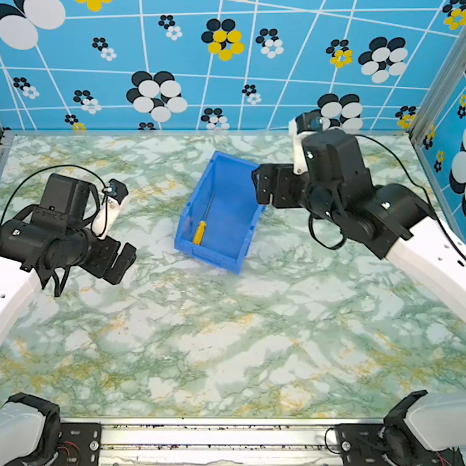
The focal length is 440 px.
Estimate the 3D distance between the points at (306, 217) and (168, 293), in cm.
38.0
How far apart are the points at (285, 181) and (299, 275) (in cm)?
36.8
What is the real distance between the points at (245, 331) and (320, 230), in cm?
31.2
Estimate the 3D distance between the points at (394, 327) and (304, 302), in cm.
17.7
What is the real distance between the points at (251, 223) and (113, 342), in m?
0.36
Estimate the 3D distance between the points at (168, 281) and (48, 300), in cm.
25.3
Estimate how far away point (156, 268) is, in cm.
97.0
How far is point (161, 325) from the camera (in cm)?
88.9
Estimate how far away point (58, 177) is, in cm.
59.6
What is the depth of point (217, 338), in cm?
87.6
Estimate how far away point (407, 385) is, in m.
0.81
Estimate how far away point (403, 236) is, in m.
0.49
